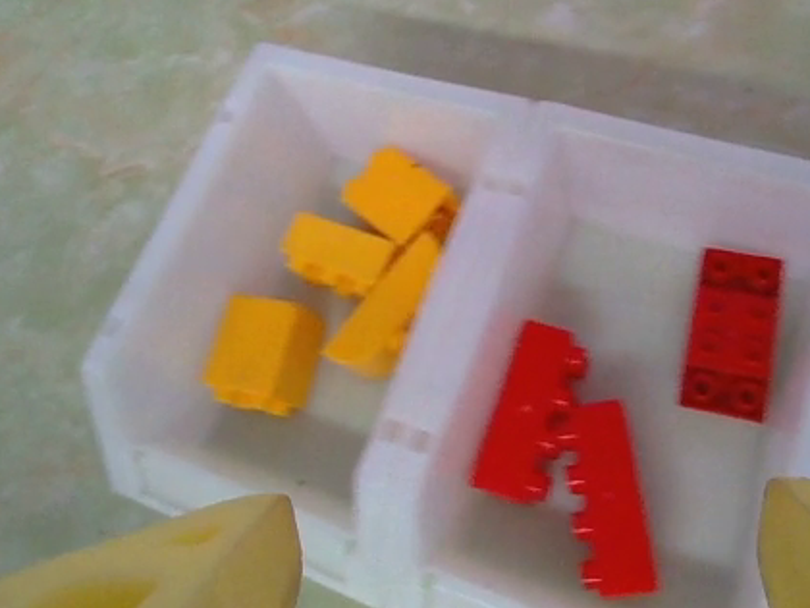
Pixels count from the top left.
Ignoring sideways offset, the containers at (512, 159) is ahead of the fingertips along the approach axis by 18.0 cm.
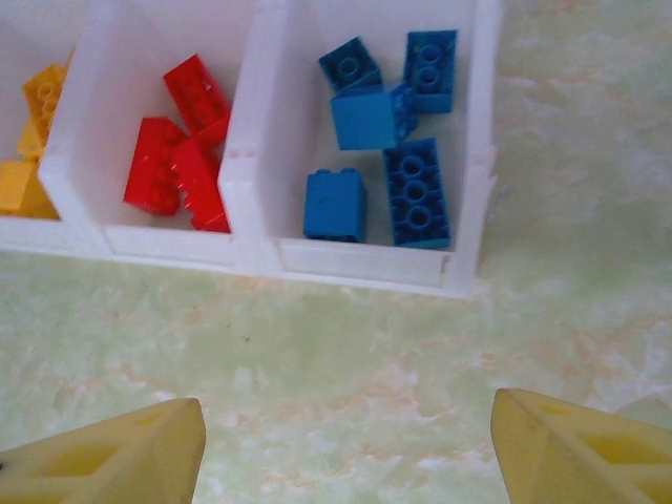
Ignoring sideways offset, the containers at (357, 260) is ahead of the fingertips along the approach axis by 13.0 cm.
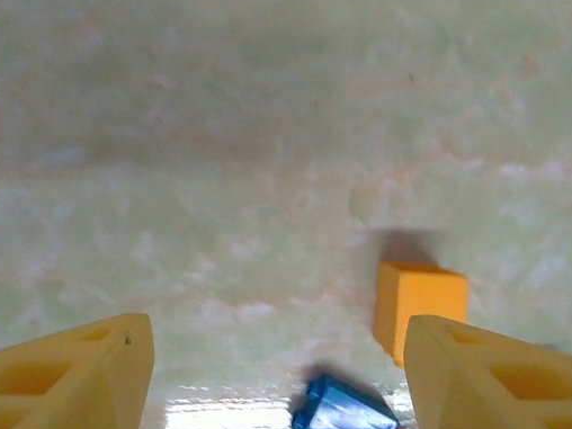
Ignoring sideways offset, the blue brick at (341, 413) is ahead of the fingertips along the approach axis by 5.6 cm.
